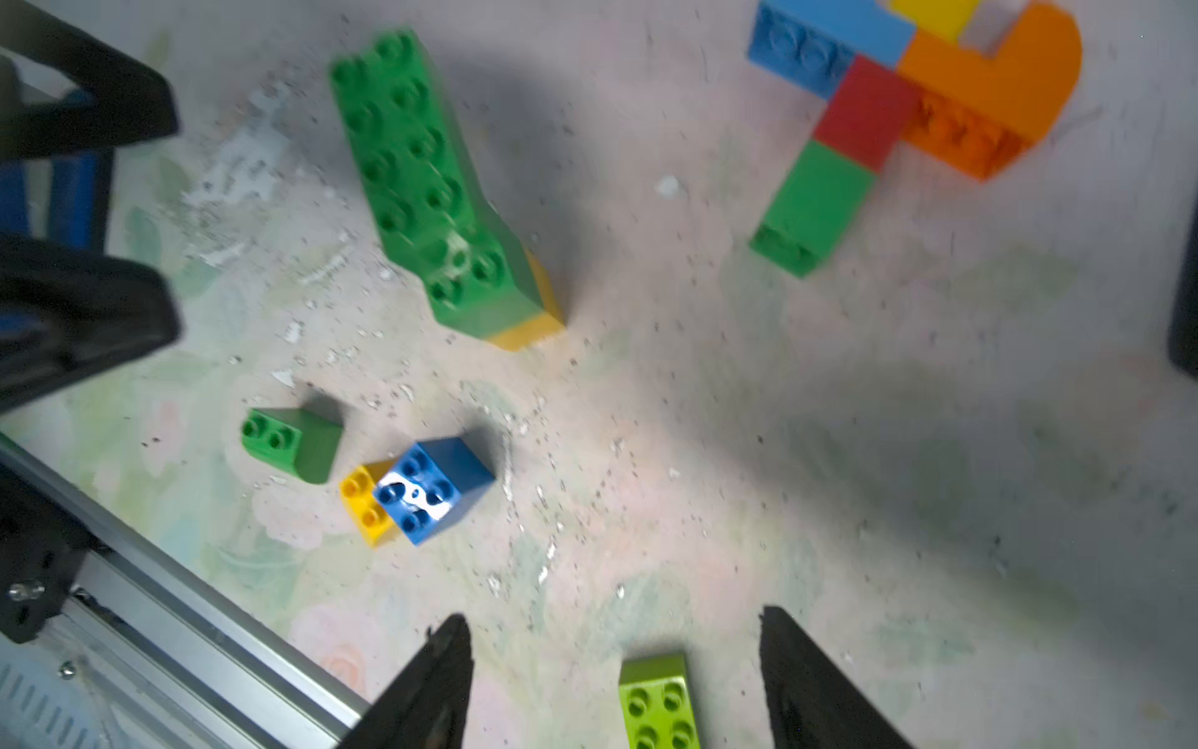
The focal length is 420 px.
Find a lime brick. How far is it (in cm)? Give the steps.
Location: (658, 704)
Opposite edges: (622, 711), (691, 699)
Apparent size = sqrt((691 - 622)^2 + (711 - 699)^2) = 70 px
True size ≈ 3.1 cm
Depth = focal length * true size / apparent size = 420 * 3.1 / 70 = 18.6 cm
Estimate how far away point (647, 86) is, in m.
0.227
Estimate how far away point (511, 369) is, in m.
0.228
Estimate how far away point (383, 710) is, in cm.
6.7
